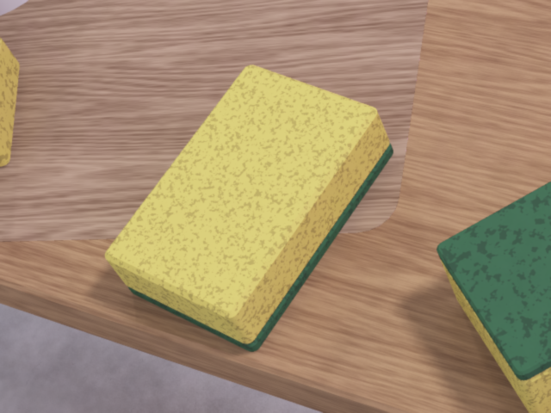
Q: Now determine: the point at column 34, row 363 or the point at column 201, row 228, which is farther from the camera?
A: the point at column 34, row 363
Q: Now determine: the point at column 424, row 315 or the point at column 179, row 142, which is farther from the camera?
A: the point at column 179, row 142
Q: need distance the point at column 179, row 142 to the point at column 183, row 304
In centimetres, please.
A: 10.5 cm
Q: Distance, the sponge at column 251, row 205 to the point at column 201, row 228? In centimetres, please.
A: 2.3 cm
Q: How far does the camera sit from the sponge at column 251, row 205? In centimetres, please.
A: 57.3 cm
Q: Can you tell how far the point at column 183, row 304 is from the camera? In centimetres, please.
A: 56.9 cm
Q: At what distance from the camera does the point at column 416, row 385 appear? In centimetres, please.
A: 53.9 cm
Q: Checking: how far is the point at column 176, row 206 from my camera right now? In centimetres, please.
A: 58.5 cm
